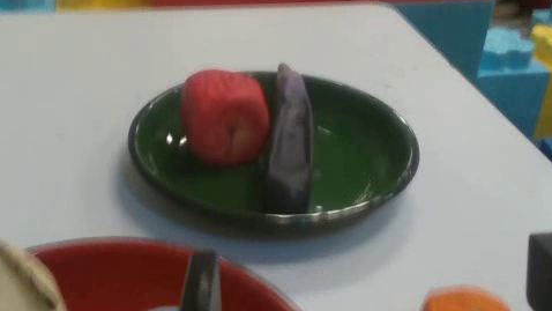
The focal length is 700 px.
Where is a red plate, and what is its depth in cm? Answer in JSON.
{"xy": [113, 280], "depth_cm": 41.4}
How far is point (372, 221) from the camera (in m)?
0.51
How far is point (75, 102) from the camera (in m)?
0.64
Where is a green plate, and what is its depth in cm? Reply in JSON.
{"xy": [367, 150], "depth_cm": 56.8}
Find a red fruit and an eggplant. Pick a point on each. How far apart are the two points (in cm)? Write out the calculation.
Red fruit: pixel (225, 120), depth ≈ 52.8 cm
Eggplant: pixel (288, 167), depth ≈ 49.0 cm
Offset in the image plane ≈ 5.6 cm
Depth offset = 52.8 - 49.0 = 3.8 cm
Total distance = √(offset in the image plane² + depth offset²) = √(5.6² + 3.8²) = 6.8 cm
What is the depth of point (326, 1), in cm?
117.9
